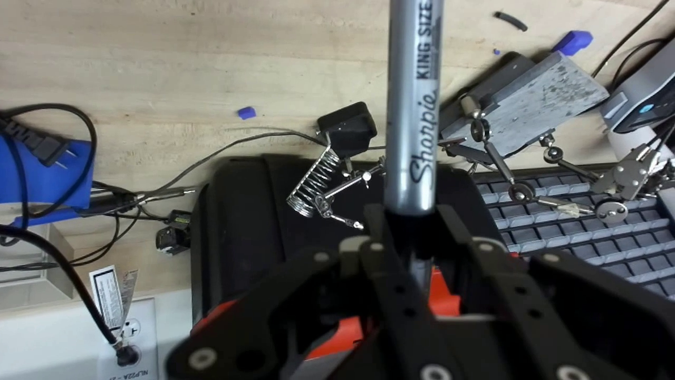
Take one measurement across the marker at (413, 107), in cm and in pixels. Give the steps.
Real span ≈ 2.0 cm
Edges: (387, 107), (439, 108)
Span in pixels = sqrt((439 - 387)^2 + (108 - 107)^2) = 52 px
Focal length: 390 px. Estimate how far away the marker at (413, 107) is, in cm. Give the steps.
Depth = focal length * real span / span in pixels = 390 * 2.0 / 52 = 15.0 cm
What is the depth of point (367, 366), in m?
0.082
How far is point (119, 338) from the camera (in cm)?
49.9
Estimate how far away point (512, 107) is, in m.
0.445
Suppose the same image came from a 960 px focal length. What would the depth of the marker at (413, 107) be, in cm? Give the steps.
Depth = focal length * real span / span in pixels = 960 * 2.0 / 52 = 36.9 cm
